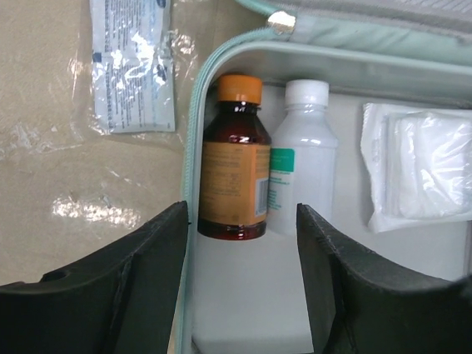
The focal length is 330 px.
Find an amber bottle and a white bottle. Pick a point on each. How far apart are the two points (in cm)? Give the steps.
Amber bottle: pixel (236, 147), depth ≈ 19.1 cm
White bottle: pixel (305, 142), depth ≈ 20.1 cm
Offset across the image ≈ 4.2 cm
Depth offset = 20.1 − 19.1 = 1.0 cm
Total distance = √(offset across the image² + depth offset²) = √(4.2² + 1.0²) = 4.3 cm
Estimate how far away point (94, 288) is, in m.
0.063
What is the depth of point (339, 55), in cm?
16.9
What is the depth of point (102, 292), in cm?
6.5
